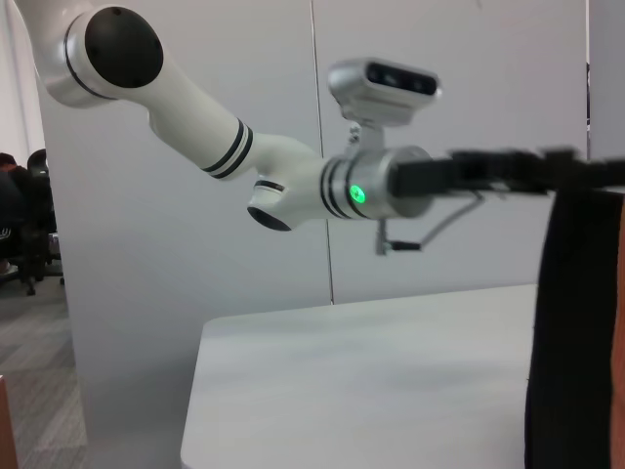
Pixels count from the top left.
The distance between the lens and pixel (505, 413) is 49.5cm.
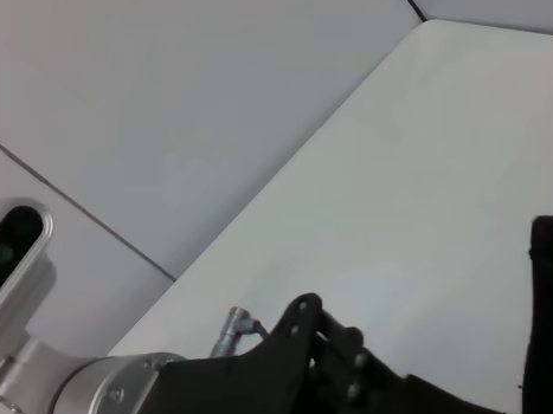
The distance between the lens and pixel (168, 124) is 74.8cm.
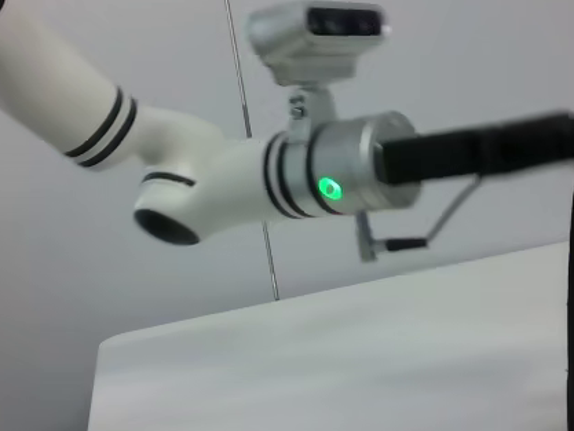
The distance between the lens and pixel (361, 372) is 65.1cm.
